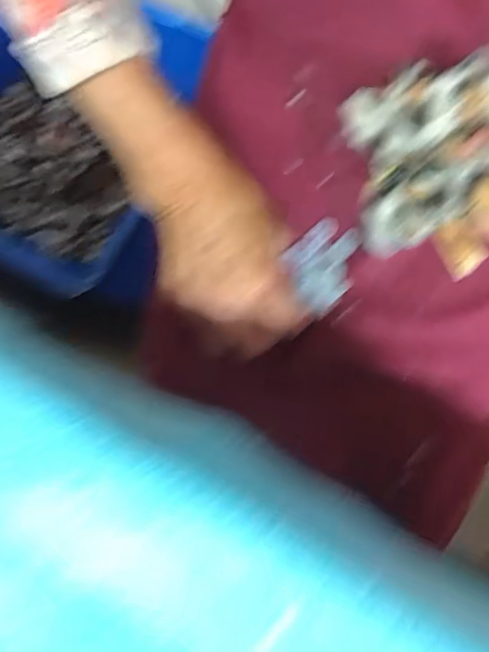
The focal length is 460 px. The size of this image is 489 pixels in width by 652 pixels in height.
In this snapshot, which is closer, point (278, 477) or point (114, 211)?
point (278, 477)

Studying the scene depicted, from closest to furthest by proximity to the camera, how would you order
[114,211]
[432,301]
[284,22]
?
[284,22]
[432,301]
[114,211]

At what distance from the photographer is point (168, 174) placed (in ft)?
0.942

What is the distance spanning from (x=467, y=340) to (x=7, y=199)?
102.1 cm

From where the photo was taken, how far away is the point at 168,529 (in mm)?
183

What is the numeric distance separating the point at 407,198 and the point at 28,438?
0.200m

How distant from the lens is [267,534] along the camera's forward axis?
0.180 m

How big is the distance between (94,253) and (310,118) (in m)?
0.760

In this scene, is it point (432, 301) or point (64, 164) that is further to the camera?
point (64, 164)

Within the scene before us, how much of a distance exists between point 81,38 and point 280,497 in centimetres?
26.2

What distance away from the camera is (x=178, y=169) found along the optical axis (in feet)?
0.934

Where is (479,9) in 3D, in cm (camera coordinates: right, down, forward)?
(11.1, -15.2, 18.8)

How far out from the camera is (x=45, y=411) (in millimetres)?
202

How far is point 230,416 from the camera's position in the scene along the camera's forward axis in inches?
8.54

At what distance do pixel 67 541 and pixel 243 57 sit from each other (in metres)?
0.301

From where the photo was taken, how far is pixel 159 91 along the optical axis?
0.894ft

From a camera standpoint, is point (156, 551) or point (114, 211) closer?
point (156, 551)

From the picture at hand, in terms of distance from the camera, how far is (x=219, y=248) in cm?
28.8

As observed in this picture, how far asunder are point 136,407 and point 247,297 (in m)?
0.108

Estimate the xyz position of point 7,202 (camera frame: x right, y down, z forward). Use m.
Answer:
(-0.483, -0.269, 1.038)

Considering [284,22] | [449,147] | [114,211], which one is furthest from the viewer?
[114,211]

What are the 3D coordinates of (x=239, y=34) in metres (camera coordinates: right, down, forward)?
(-0.004, -0.209, 0.310)

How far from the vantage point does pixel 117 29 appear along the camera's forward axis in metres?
0.262
